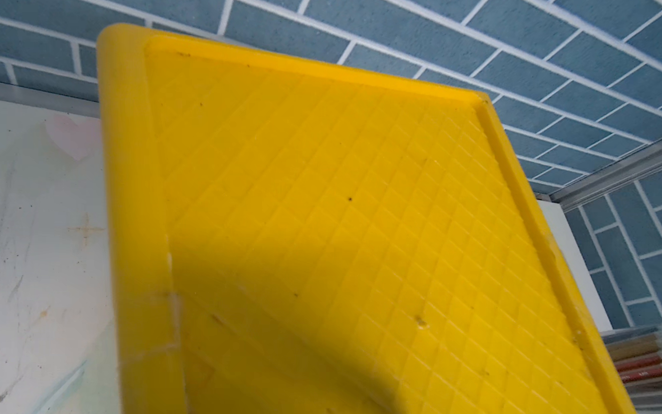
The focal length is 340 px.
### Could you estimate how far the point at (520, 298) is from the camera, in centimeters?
14.8

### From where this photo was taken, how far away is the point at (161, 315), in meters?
0.071

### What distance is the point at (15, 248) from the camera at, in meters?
0.226

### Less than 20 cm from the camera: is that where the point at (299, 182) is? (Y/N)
Y

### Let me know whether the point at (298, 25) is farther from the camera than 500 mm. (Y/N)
N

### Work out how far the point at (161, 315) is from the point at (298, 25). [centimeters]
30.8

